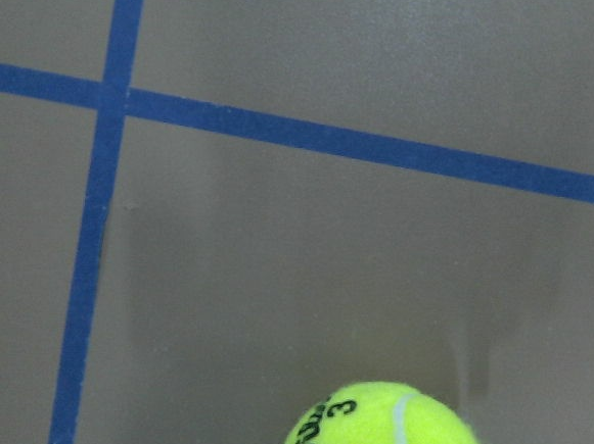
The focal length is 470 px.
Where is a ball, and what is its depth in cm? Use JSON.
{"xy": [373, 429], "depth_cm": 13.3}
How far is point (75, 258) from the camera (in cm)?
17.7
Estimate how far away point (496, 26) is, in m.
0.17
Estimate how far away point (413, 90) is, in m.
0.17
